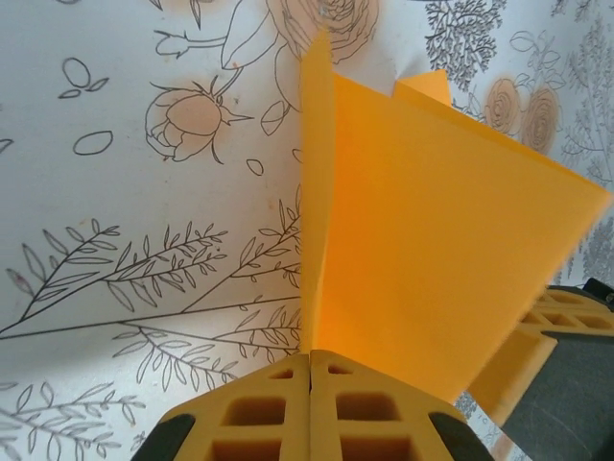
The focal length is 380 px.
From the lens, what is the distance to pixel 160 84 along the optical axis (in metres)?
0.086

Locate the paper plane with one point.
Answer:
(422, 250)

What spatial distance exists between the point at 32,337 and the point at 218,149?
0.061 m

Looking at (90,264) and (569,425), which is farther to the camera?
(569,425)

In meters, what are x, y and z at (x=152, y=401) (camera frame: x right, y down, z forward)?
(-0.042, 0.047, 0.104)

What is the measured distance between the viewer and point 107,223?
0.283 ft

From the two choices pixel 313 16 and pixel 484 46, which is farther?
pixel 484 46

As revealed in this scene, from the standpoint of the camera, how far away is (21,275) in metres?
0.079

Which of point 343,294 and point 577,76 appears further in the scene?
point 577,76

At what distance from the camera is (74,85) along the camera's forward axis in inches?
3.01

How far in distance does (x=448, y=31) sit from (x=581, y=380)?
12.6 cm

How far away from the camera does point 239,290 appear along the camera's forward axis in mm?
112

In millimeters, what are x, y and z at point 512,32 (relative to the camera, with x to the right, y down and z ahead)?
(90, -85, 160)

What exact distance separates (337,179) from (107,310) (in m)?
0.070

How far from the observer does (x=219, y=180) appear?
100 mm

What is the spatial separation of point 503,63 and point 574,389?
0.427 ft

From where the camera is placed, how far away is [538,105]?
0.189 meters

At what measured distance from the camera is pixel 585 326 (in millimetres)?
132
